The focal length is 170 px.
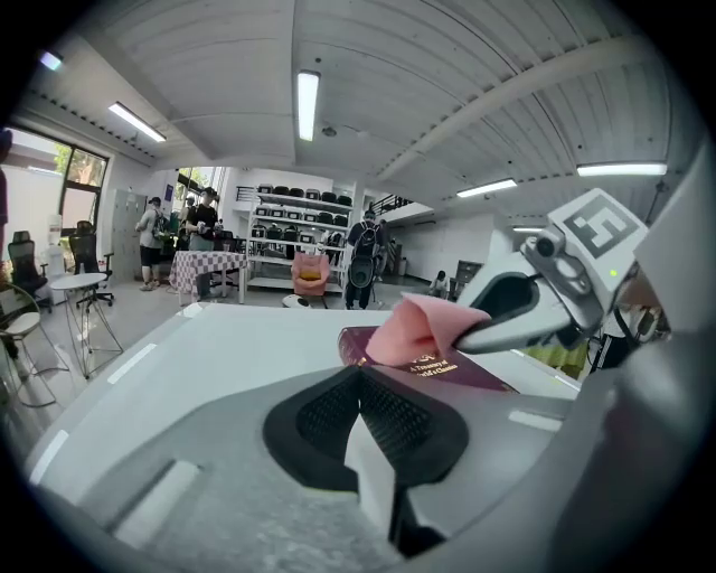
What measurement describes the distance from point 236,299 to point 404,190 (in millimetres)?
4609

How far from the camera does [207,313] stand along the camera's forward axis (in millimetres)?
315

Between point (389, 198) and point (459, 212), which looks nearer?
point (459, 212)

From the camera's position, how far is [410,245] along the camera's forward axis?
21.456ft

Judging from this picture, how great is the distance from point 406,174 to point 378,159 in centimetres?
76.9

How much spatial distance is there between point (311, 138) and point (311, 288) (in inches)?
91.63

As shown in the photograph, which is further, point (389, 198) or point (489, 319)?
point (389, 198)

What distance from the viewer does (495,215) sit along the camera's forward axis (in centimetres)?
386.7

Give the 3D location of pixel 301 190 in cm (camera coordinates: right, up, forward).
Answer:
(-114.8, 190.0, 311.6)

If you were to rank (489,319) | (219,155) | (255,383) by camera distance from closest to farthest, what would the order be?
(489,319), (255,383), (219,155)

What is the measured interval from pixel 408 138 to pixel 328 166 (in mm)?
2024

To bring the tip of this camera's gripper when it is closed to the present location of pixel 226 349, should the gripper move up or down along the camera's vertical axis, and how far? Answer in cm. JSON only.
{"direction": "down", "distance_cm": 5.7}

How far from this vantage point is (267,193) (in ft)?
9.475

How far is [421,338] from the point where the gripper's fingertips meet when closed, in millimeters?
57

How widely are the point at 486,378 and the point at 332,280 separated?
4467mm

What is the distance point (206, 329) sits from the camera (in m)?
0.260

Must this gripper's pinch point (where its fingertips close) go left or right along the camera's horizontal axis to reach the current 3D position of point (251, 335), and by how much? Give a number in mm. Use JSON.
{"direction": "left", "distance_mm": 219}

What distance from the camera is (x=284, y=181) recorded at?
581.2 cm

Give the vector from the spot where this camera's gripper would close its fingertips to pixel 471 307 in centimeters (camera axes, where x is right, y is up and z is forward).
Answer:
(10.6, 3.0, 4.0)

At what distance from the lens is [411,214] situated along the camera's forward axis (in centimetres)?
536.2

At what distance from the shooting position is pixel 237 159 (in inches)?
111.99

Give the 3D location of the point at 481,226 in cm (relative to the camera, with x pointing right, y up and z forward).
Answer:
(364.9, 167.9, 419.5)

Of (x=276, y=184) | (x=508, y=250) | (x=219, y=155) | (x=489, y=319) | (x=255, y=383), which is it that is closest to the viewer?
(x=489, y=319)

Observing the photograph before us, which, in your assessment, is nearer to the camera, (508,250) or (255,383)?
(255,383)

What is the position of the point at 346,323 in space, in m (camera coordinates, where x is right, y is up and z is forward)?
(-0.029, -0.104, 0.427)

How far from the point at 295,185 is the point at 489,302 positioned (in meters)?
7.465

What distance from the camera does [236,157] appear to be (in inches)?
110.75
